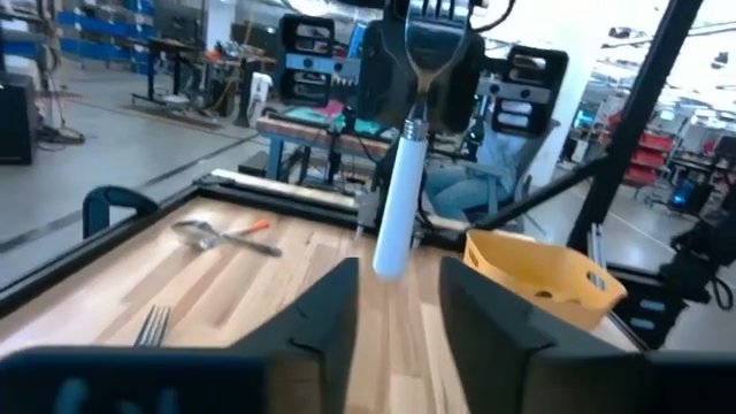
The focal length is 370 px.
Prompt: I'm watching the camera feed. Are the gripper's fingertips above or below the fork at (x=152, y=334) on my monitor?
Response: above

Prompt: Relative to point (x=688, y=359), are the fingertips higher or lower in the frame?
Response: higher

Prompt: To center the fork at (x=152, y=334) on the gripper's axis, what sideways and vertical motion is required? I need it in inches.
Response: left: 8.7 inches, down: 7.0 inches

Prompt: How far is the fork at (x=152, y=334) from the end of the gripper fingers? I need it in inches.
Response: 13.5 inches

